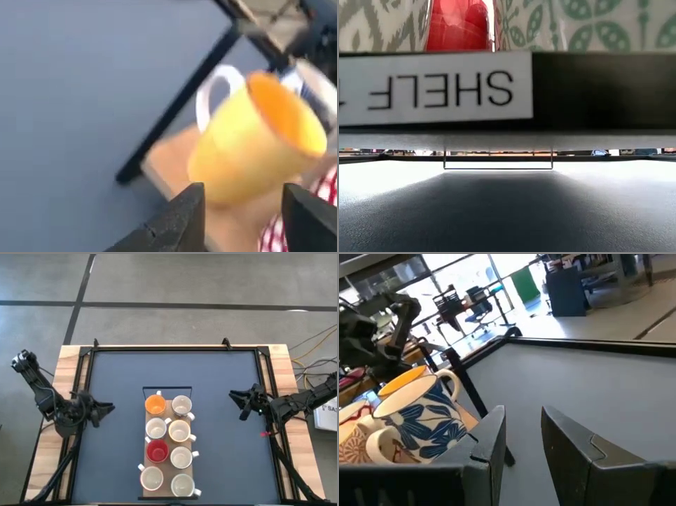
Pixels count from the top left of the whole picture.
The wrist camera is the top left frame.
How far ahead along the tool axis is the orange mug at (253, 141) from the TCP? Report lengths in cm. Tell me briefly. The orange mug at (253, 141): 12 centimetres.
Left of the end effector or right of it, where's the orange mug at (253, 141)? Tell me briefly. Pretty sure it's right.
